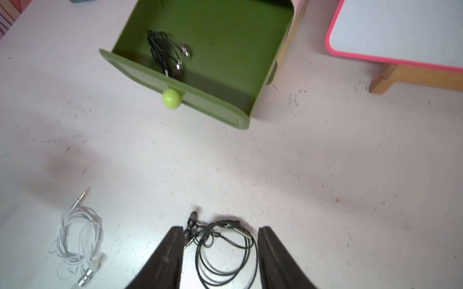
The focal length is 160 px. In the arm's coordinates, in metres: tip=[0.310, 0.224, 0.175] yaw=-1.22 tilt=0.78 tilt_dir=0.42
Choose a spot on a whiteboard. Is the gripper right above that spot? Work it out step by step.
Whiteboard: pixel (410, 32)
Spot straight below the gripper: (230, 214)
Offset right in the picture ≈ 0.247 m
Offset up in the picture ≈ 0.223 m
Picture right, in the arm's axes = (cos(yaw), sin(yaw)) = (cos(-1.22), sin(-1.22)) = (0.344, -0.939)
Picture up, in the arm's axes = (-sin(yaw), cos(yaw)) = (0.939, 0.344)
Move = offset right × picture right + offset up × picture up = 0.247 × (0.344, -0.939) + 0.223 × (0.939, 0.344) = (0.294, -0.155) m
Goal = tip + move = (0.310, 0.224) + (0.294, -0.155) = (0.604, 0.069) m
Distance to move = √(0.294² + (-0.155)²) = 0.332 m
Lined up (within 0.02 m)? 0.332 ≥ 0.02, so no
